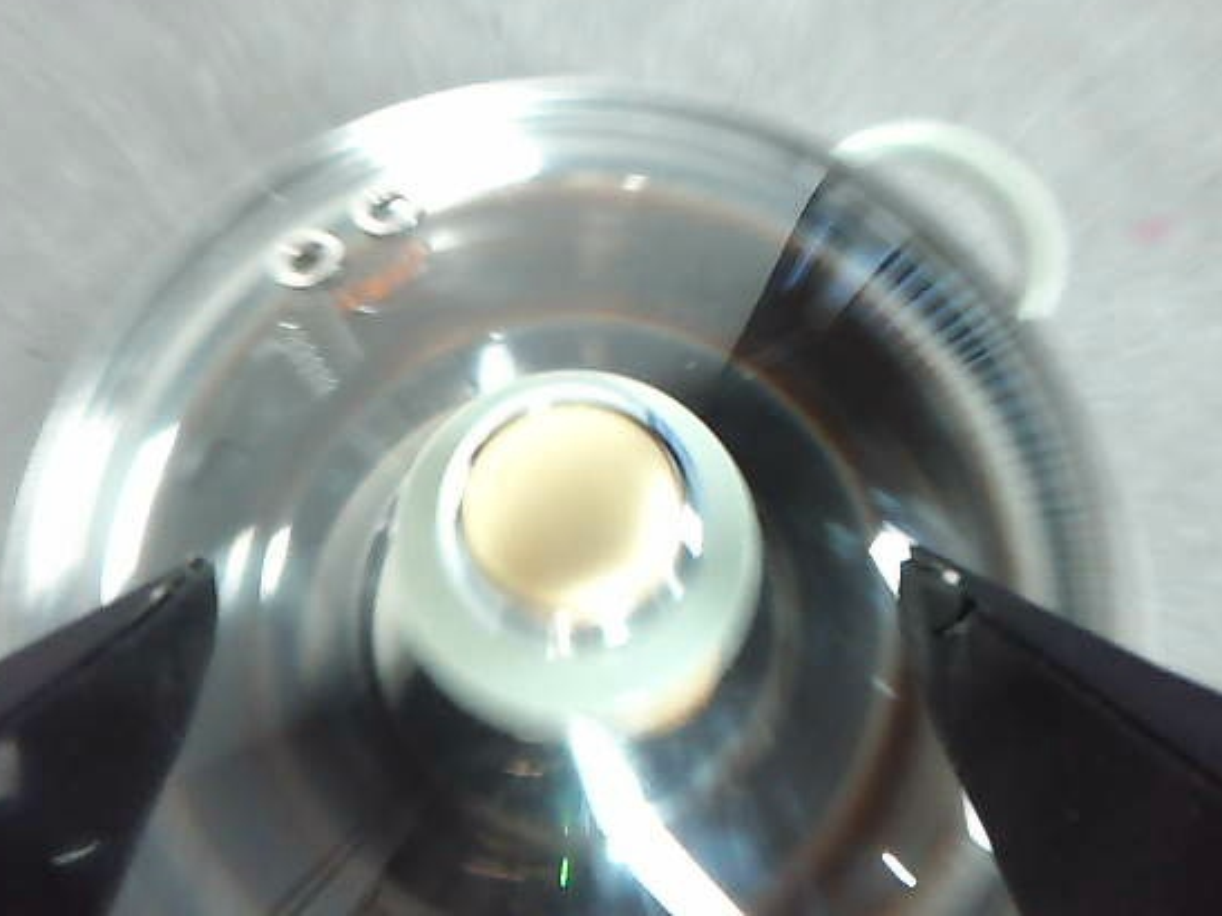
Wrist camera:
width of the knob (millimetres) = 71
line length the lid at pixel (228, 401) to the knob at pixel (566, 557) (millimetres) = 120
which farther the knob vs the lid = lid
